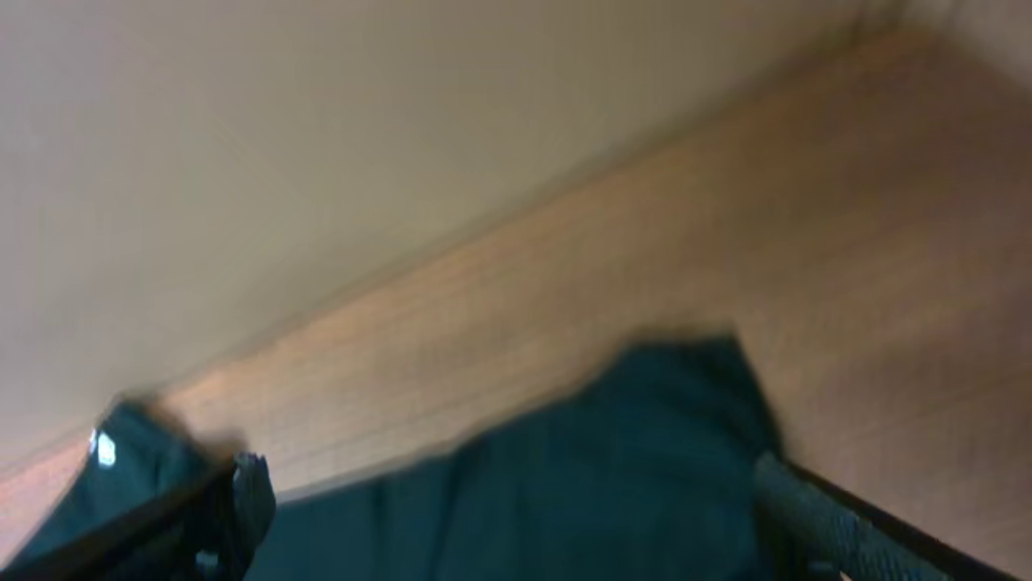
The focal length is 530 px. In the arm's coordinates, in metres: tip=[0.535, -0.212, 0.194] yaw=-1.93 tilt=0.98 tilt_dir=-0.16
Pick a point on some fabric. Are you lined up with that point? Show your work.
Fabric: pixel (597, 493)
Where the gripper would land if lowered straight down: (622, 548)
Offset right in the picture ≈ -0.010 m
Offset up in the picture ≈ 0.026 m
Picture right, in the arm's axes = (cos(yaw), sin(yaw)) = (cos(-1.93), sin(-1.93)) = (-0.352, -0.936)
Picture up, in the arm's axes = (-sin(yaw), cos(yaw)) = (0.936, -0.352)
Move = offset right × picture right + offset up × picture up = -0.010 × (-0.352, -0.936) + 0.026 × (0.936, -0.352) = (0.028, 0.000) m
New position = tip + move = (0.535, -0.212) + (0.028, 0.000) = (0.563, -0.212) m
Distance to move = √(0.028² + 0.000²) = 0.028 m
Lined up (within 0.02 m)? 0.028 ≥ 0.02, so no
